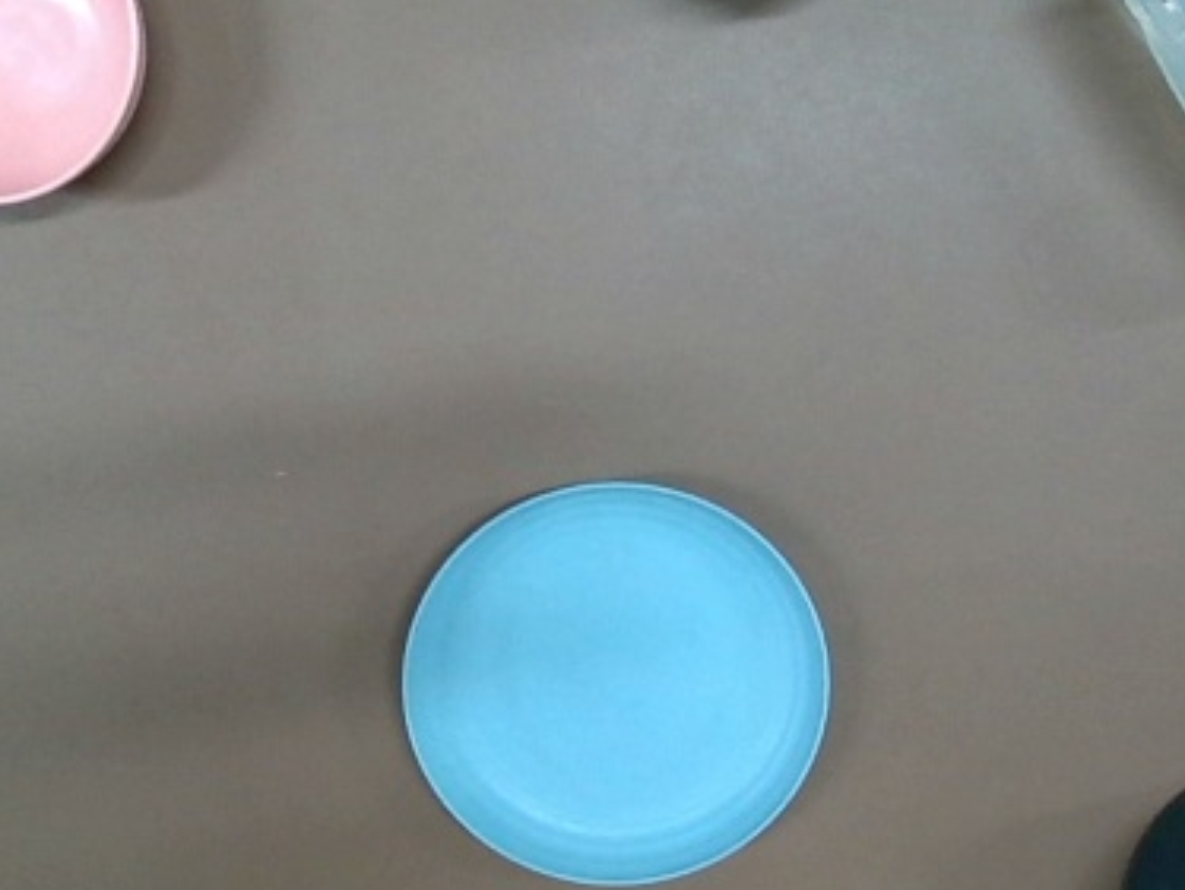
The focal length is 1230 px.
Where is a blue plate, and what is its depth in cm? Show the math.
Pixel: (616, 685)
Opposite edges: (400, 684), (831, 684)
Apparent size = 831 - 400 = 431 px
Real size ~ 20.4 cm
Depth = focal length * real size / apparent size = 1230 * 20.4 / 431 = 58.2 cm
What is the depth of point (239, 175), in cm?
54.8
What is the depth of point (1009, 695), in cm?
59.3
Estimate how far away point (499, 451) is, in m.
0.573
